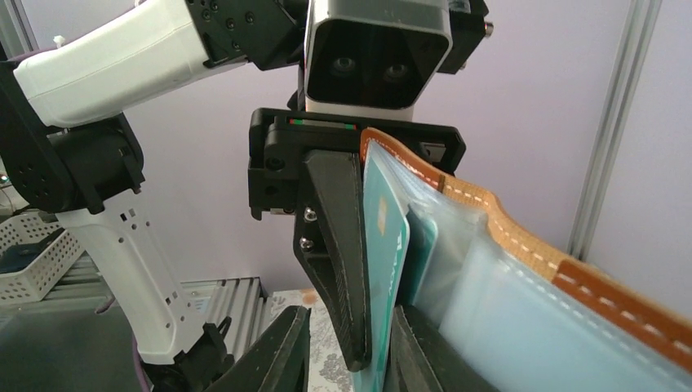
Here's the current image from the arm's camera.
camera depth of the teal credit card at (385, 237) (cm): 11
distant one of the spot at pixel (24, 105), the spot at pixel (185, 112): spot at pixel (185, 112)
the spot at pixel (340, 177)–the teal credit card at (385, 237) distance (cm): 4
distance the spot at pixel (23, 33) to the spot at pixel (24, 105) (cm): 41
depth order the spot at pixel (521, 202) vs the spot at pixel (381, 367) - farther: spot at pixel (521, 202)
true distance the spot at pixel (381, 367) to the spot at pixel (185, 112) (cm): 62
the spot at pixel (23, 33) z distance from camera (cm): 55
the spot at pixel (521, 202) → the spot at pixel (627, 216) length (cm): 19
